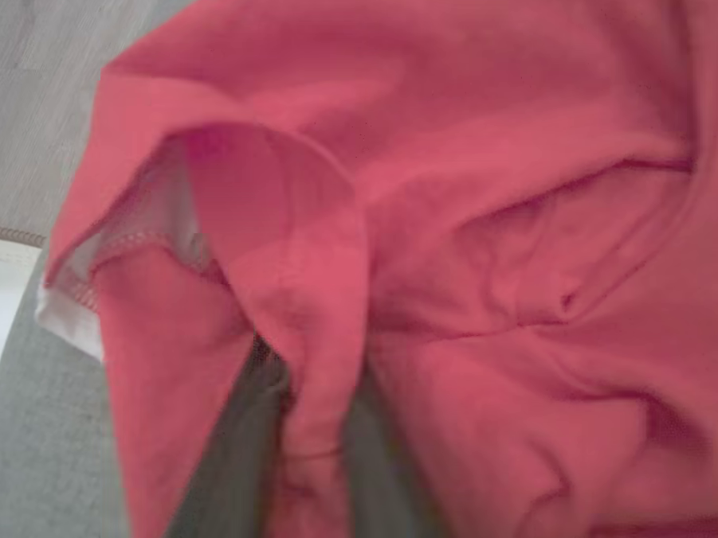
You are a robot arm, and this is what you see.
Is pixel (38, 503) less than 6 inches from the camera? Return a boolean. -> True
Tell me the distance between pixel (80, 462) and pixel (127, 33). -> 28.6 inches
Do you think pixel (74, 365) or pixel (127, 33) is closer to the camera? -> Pixel (74, 365)
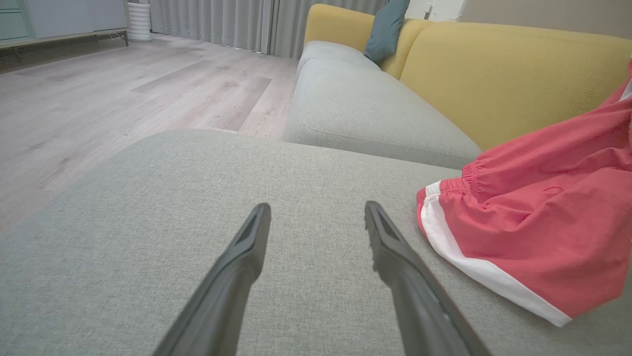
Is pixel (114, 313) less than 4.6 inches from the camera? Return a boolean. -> False
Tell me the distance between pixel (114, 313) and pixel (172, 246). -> 2.4 inches
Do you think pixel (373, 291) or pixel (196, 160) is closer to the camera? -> Pixel (373, 291)
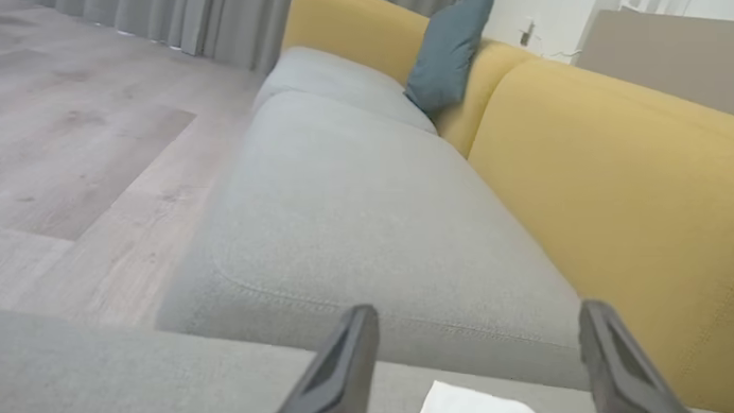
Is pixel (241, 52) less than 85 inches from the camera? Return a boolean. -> False
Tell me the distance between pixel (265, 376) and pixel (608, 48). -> 63.1 inches
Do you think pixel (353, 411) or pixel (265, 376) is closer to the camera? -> Pixel (353, 411)
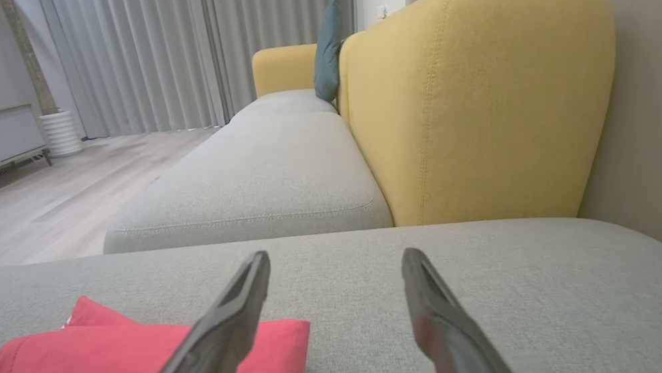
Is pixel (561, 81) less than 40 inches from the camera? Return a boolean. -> True
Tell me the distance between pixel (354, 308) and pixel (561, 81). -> 17.4 inches
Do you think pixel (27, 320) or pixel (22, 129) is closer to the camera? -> Pixel (27, 320)
